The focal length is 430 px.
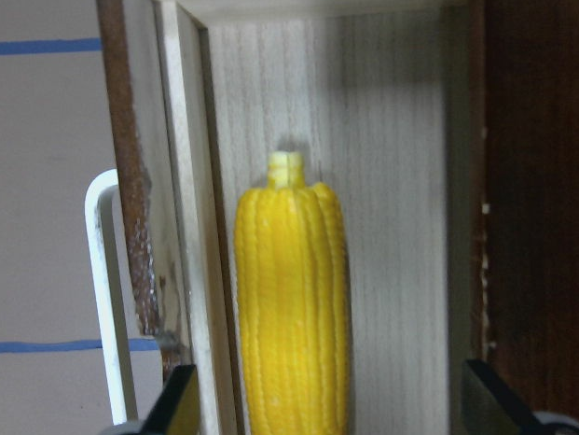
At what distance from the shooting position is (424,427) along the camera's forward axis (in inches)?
9.33

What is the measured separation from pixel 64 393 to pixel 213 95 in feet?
0.99

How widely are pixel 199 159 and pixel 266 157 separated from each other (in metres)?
0.04

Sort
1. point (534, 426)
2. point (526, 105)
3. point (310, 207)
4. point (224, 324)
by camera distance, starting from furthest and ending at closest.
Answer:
point (224, 324)
point (310, 207)
point (526, 105)
point (534, 426)

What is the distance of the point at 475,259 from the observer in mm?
146

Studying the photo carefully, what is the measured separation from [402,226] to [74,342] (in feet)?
0.96

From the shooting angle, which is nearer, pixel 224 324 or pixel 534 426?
pixel 534 426

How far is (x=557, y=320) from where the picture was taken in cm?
14.3

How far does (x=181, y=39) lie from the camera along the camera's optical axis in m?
0.18

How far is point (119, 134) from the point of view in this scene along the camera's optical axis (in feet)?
0.52

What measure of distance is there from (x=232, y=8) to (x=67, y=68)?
0.677 ft

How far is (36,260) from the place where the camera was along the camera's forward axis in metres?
0.35

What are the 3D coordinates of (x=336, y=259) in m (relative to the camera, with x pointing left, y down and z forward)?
(-0.022, 0.020, 0.207)

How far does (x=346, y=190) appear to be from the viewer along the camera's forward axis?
0.725 feet

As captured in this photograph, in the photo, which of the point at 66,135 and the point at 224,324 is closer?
the point at 224,324

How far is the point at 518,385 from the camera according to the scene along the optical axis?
146mm

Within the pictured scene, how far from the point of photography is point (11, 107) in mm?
342

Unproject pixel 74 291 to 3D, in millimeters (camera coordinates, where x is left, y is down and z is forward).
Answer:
(178, 61, 358)

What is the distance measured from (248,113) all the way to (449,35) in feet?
0.35

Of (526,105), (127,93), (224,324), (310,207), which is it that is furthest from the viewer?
(224,324)

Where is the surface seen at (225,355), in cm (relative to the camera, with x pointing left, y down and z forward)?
(3.2, 6.9, 21.8)

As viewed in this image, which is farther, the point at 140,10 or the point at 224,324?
the point at 224,324

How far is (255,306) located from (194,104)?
0.320 ft
